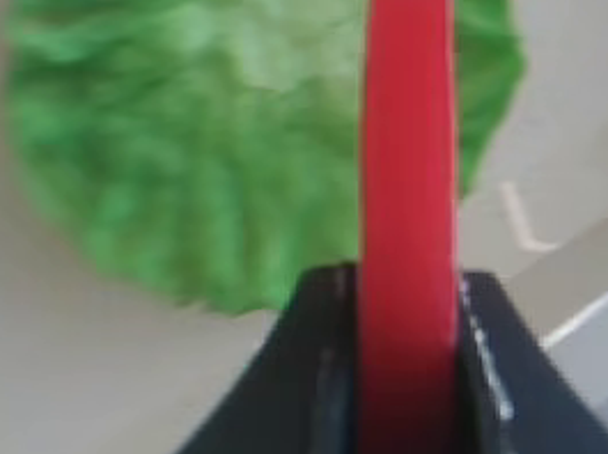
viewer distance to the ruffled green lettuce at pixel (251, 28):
24.0 centimeters.
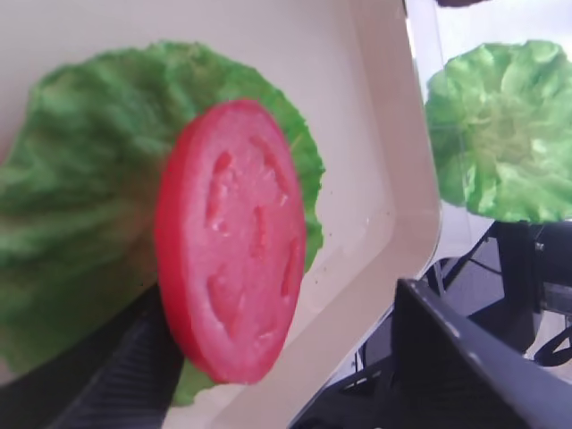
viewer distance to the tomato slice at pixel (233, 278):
9.9 centimeters.
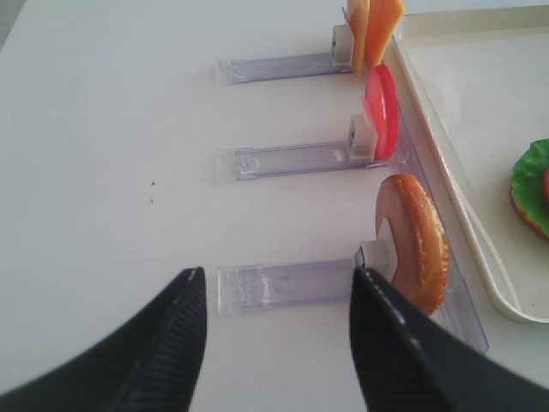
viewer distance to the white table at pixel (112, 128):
44.1 centimeters.
